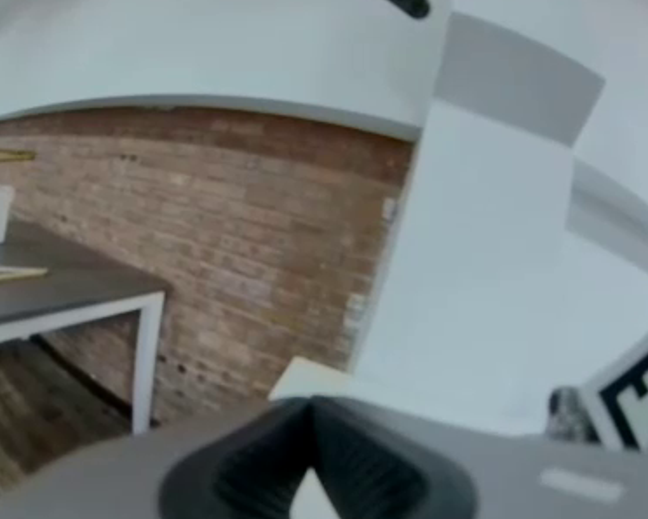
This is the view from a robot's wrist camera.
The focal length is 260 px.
**Could you figure out which of the brick wall at column 251, row 223 and the spot at pixel column 422, row 239 is farther away? Format: JSON**
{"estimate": "brick wall at column 251, row 223"}

**Along the viewing direction, how far away is the spot at pixel column 192, row 337? [inches] Format: JSON**
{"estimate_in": 34.2}

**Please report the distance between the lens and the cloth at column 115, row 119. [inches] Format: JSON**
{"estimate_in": null}

